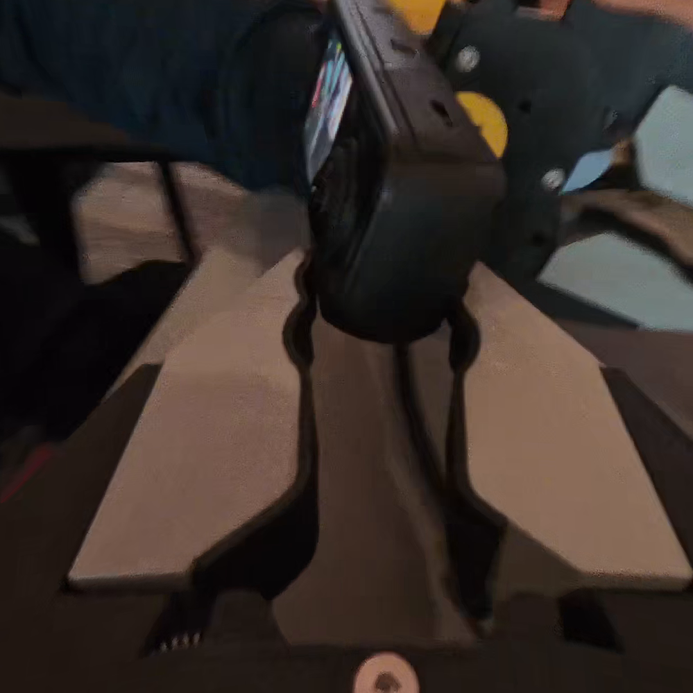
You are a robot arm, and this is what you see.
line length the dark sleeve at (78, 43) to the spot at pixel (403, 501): 0.26m
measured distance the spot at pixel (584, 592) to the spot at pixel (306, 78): 0.23m
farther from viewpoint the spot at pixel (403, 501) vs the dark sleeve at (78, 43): The dark sleeve at (78, 43)
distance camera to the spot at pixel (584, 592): 0.06m
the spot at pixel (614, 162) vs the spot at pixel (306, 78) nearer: The spot at pixel (614, 162)
